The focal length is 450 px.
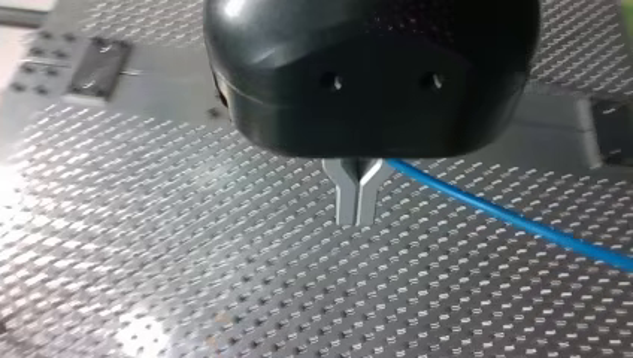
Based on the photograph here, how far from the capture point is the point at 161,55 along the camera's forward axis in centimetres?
57.9

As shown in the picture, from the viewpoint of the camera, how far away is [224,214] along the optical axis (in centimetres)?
47.7

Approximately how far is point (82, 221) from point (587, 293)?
51.2 cm

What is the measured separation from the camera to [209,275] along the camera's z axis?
44.7 centimetres

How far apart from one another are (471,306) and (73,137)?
18.31 inches

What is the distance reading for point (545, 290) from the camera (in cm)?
44.7

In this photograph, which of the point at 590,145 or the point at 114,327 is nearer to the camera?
the point at 114,327

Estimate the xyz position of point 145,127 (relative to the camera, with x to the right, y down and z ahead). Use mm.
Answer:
(-204, -76, 527)

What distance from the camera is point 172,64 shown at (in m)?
0.572

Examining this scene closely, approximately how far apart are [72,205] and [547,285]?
491 millimetres

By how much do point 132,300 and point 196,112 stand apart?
0.743 feet

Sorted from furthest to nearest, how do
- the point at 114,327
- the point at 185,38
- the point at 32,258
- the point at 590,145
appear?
the point at 185,38 > the point at 590,145 > the point at 32,258 > the point at 114,327

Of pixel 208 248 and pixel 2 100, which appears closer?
pixel 208 248

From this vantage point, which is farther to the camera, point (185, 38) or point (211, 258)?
point (185, 38)

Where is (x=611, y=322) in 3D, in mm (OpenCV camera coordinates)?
(276, 124, 433)

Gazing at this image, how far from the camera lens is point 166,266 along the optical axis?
450 millimetres

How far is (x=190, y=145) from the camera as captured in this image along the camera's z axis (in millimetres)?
517

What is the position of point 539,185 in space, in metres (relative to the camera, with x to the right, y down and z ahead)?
(0.241, -0.008, 0.503)

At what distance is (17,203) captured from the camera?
47.6 centimetres

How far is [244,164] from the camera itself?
507 millimetres

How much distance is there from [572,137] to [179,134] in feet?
1.506

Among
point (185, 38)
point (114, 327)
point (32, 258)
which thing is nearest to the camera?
point (114, 327)

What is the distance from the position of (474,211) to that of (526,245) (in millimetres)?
61
